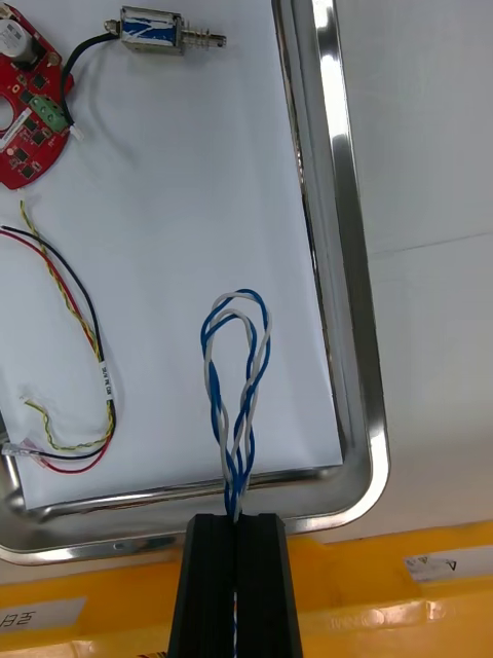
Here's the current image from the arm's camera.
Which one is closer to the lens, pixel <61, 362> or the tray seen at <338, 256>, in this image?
tray seen at <338, 256>

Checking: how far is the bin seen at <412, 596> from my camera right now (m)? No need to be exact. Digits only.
0.21

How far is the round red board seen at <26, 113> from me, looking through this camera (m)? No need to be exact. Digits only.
0.22

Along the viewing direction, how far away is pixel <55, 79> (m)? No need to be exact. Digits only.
0.21

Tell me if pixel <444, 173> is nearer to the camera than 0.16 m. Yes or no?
no

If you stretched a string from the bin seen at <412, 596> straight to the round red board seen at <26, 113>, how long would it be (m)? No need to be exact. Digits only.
0.33

